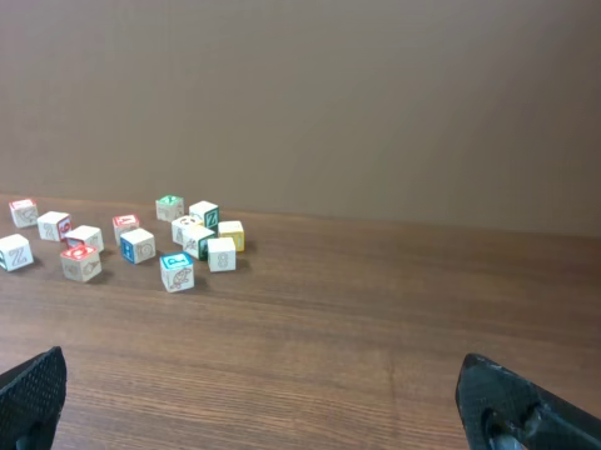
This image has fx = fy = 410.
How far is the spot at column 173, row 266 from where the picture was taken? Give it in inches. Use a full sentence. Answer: The z-distance from the camera to the spot at column 173, row 266 is 16.5 inches.
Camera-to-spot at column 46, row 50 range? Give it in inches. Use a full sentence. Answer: The camera is separated from the spot at column 46, row 50 by 21.5 inches.
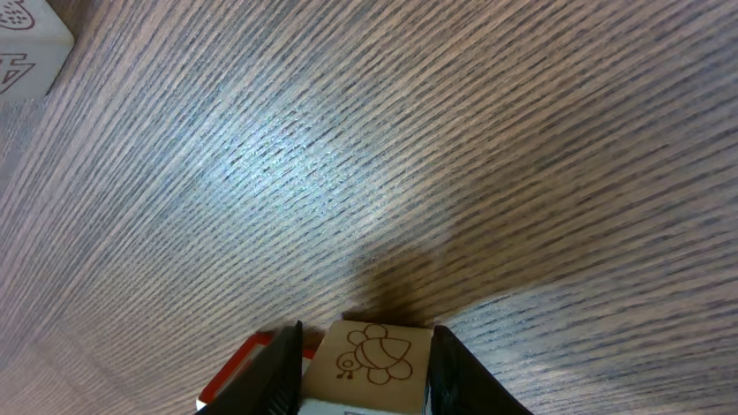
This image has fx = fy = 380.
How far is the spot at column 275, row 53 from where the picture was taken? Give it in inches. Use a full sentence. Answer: The z-distance from the camera to the spot at column 275, row 53 is 3.6 inches.
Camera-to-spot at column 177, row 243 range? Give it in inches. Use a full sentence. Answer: The camera is separated from the spot at column 177, row 243 by 5.1 inches.
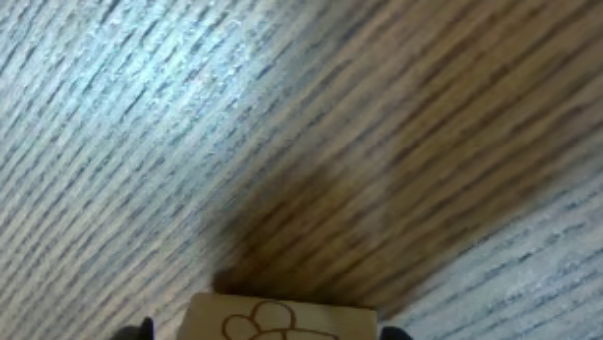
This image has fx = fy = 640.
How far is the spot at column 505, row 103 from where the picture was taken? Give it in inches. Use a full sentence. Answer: The z-distance from the camera to the spot at column 505, row 103 is 3.2 inches.
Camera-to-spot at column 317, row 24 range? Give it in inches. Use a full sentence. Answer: The camera is separated from the spot at column 317, row 24 by 3.2 inches.
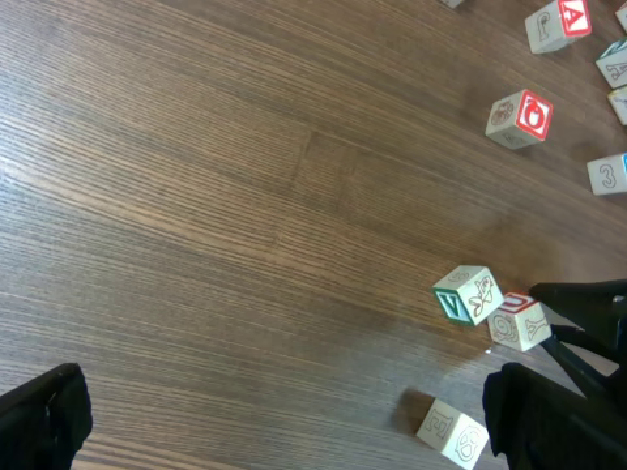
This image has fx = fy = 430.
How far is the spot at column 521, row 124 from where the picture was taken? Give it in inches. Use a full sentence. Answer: The z-distance from the camera to the spot at column 521, row 124 is 12.3 inches.
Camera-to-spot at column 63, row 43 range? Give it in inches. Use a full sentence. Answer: The camera is separated from the spot at column 63, row 43 by 9.4 inches.
